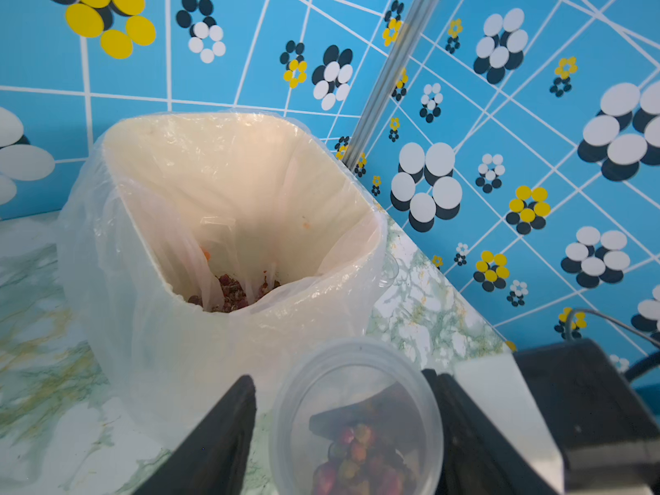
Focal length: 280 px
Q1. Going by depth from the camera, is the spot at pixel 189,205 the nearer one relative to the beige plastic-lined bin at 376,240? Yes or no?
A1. no

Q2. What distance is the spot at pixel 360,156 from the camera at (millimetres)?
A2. Roughly 860 mm from the viewpoint.

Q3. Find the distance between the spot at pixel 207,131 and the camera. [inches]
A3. I'd estimate 11.3 in.

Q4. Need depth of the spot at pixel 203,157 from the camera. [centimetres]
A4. Roughly 29.7 cm from the viewpoint.

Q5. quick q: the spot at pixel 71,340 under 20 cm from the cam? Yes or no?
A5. no

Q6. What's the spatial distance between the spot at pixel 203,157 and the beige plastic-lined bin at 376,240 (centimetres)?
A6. Just about 20.1 cm.

